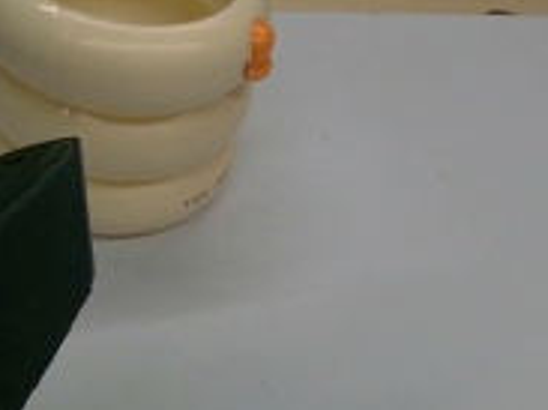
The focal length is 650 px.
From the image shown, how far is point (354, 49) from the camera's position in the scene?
0.39 meters

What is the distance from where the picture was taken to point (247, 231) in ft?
0.93

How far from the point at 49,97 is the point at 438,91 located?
0.801 feet

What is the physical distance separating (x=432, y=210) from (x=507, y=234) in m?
0.04

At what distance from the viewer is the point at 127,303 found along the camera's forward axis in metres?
0.25

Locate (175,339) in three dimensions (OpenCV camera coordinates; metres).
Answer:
(-0.036, 0.049, 0.244)

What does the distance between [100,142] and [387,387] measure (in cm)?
14.0

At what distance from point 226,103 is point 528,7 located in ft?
1.29

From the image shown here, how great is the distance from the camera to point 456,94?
385 millimetres

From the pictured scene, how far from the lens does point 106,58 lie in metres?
0.20

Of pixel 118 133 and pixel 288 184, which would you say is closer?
pixel 118 133

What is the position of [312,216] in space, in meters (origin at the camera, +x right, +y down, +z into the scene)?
(0.018, 0.005, 0.297)

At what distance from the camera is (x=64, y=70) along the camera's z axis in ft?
0.65

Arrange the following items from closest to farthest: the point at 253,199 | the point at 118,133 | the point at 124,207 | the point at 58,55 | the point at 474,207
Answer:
the point at 58,55 < the point at 118,133 < the point at 124,207 < the point at 253,199 < the point at 474,207

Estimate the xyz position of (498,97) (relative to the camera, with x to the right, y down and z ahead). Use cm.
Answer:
(14.0, -6.7, 39.3)

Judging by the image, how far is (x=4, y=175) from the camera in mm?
85

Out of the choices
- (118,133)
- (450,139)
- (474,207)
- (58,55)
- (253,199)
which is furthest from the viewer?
(450,139)

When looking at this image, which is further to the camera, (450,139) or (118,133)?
(450,139)

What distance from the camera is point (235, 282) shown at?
26.5 cm

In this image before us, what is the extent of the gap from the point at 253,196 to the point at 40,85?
0.12 meters

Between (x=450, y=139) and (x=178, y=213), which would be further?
(x=450, y=139)

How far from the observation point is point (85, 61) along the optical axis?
0.20m

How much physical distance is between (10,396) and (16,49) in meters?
0.15
